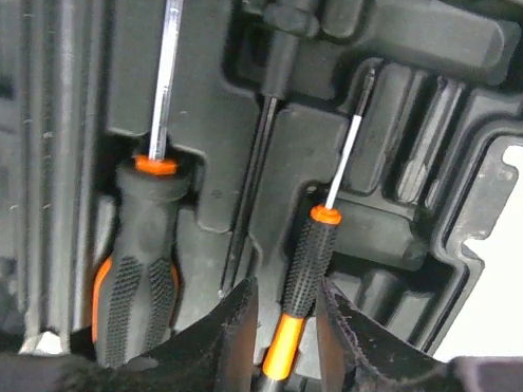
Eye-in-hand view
Operator: To bring the longer screwdriver seen at (137,279) toward the small screwdriver seen at (313,253), should the gripper drag it leftward in the image?
Robot: No
Operator: If a plate must go to the right of both the small screwdriver seen at (313,253) and the longer screwdriver seen at (137,279) in the image, which one must it go beside, the longer screwdriver seen at (137,279) or the small screwdriver seen at (313,253)?
Robot: The small screwdriver
